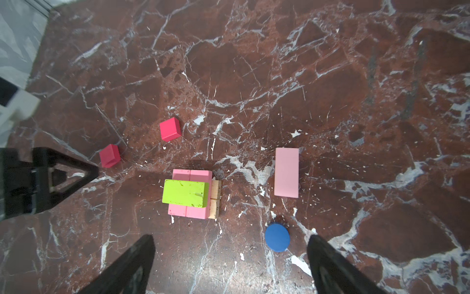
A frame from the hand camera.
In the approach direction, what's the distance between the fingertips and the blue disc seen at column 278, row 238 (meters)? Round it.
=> Approx. 0.07m.
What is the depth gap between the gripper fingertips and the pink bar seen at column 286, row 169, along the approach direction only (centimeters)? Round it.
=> I'd say 12cm.
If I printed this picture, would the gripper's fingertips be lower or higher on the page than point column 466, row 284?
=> In the picture, the gripper's fingertips appear higher than point column 466, row 284.
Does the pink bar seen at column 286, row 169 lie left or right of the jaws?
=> Should be right.
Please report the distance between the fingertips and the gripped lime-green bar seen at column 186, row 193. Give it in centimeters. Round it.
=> My estimate: 14cm.
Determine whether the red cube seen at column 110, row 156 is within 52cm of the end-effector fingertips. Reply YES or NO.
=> YES
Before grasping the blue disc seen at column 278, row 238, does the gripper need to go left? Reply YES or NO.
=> NO
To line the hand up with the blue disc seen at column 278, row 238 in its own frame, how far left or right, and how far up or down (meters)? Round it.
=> Go 0.06m right and 0.10m down.
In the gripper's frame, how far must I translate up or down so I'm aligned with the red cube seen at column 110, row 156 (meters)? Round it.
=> Go 0.06m down.
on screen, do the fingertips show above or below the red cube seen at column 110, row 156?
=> The fingertips appear below the red cube seen at column 110, row 156 in the shot.
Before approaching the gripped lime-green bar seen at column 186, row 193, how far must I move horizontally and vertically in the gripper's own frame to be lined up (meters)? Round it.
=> Move the gripper 0.05m left and 0.06m down.
